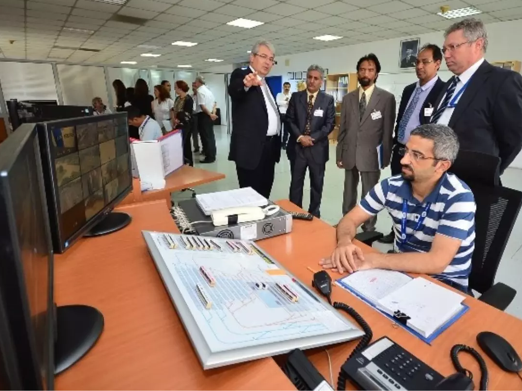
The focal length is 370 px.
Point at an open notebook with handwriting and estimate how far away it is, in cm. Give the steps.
Location: (407, 300)
Edge pixels: (342, 278), (458, 317)
Span in the image = √((458 − 342)² + (317 − 278)²) = 122 px
True span ≈ 29.3 cm
Depth = focal length × true span / span in the image = 370 × 29.3 / 122 = 88.9 cm
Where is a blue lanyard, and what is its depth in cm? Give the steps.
Location: (404, 222)
Edge pixels: (398, 249), (427, 203)
Span in the image = √((427 − 398)² + (249 − 203)²) = 54 px
True span ≈ 18.9 cm
Depth = focal length × true span / span in the image = 370 × 18.9 / 54 = 129.5 cm
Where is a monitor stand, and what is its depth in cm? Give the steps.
Location: (75, 333)
Edge pixels: (56, 373), (88, 306)
Span in the image = √((88 − 56)² + (373 − 306)²) = 74 px
True span ≈ 14.2 cm
Depth = focal length × true span / span in the image = 370 × 14.2 / 74 = 71.0 cm
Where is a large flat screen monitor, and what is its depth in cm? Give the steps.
Location: (84, 175)
Edge pixels: (63, 252), (90, 116)
Span in the image = √((90 − 63)² + (252 − 116)²) = 139 px
True span ≈ 36.3 cm
Depth = focal length × true span / span in the image = 370 × 36.3 / 139 = 96.6 cm
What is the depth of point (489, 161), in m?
1.19
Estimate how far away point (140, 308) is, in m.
0.78
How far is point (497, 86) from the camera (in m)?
1.69
